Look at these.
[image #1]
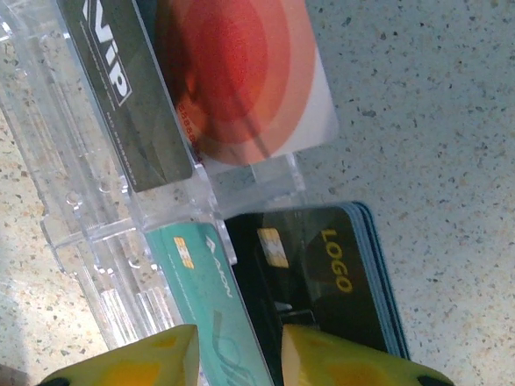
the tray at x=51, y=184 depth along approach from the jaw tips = 9 cm
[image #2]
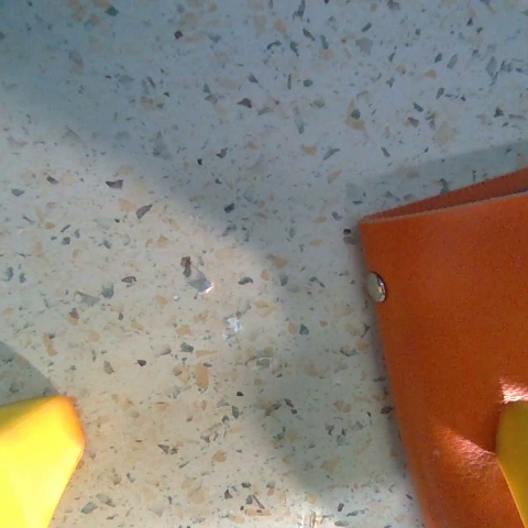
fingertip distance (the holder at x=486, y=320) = 5 cm
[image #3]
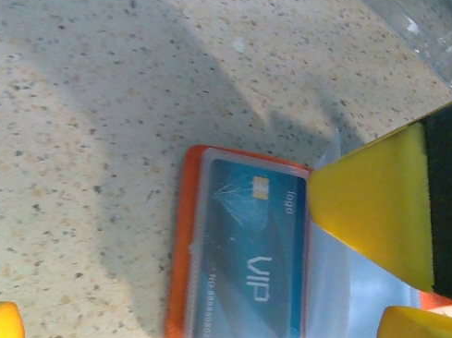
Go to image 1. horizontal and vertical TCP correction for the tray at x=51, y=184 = left: 10 cm, up: 1 cm
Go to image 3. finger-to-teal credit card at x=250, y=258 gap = 8 cm
